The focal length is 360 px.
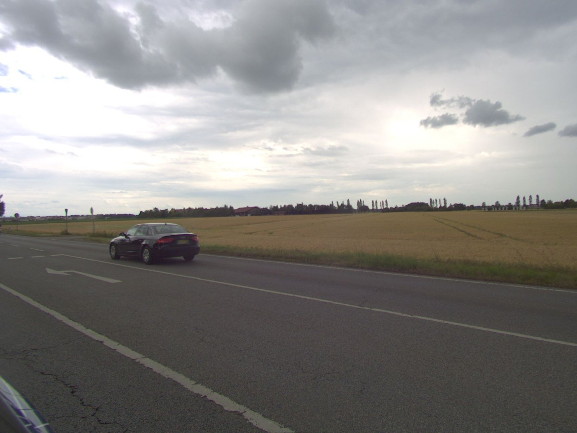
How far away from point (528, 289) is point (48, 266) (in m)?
14.8

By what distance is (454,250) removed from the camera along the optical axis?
612 inches

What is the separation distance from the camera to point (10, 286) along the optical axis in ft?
28.9

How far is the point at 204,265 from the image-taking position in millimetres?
12674

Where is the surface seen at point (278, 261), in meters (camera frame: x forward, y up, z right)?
(13.40, -1.62, -0.34)

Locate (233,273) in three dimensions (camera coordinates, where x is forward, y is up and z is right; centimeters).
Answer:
(1041, -160, -158)

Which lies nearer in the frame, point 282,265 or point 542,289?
point 542,289

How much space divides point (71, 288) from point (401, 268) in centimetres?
837

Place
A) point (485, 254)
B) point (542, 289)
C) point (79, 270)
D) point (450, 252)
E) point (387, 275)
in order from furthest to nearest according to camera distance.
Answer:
point (450, 252)
point (485, 254)
point (79, 270)
point (387, 275)
point (542, 289)

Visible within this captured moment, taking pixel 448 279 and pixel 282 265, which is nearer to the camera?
pixel 448 279

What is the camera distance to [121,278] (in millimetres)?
9675

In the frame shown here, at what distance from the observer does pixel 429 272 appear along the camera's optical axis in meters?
9.67

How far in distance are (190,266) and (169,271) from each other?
47.5 inches

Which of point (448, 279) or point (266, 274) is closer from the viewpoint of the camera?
point (448, 279)

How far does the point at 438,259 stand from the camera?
13.1 metres

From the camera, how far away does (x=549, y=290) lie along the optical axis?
286 inches

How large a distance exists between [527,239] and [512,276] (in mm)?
19931

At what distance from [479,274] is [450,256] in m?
4.87

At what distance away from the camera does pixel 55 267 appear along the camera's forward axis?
41.1 ft

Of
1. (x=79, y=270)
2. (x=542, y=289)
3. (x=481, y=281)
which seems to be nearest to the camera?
(x=542, y=289)

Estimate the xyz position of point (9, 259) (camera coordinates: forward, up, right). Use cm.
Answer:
(1619, -183, -1228)

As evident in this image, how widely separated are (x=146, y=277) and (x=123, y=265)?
140 inches

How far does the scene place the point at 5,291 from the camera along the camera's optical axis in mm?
8261
